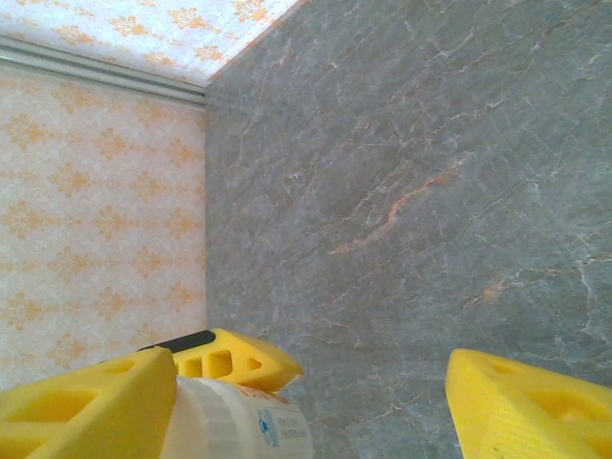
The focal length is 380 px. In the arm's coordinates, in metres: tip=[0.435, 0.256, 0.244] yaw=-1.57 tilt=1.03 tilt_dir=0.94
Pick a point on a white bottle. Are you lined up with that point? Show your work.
White bottle: pixel (222, 420)
Spot straight below the gripper: (605, 300)
Gap right in the image ≈ -0.016 m
Gap up in the image ≈ -0.015 m
Image right, in the arm's axes = (cos(yaw), sin(yaw)) = (cos(-1.57), sin(-1.57)) = (0.001, -1.000)
Image up, in the arm's axes = (-sin(yaw), cos(yaw)) = (1.000, 0.001)
Move = gap right × image right + gap up × image up = -0.016 × (0.001, -1.000) + (-0.015) × (1.000, 0.001) = (-0.015, 0.016) m
Goal = tip + move = (0.435, 0.256) + (-0.015, 0.016) = (0.420, 0.272) m
Length of the move = √((-0.015)² + 0.016²) = 0.022 m
Lined up (within 0.02 m)? 0.022 ≥ 0.02, so no
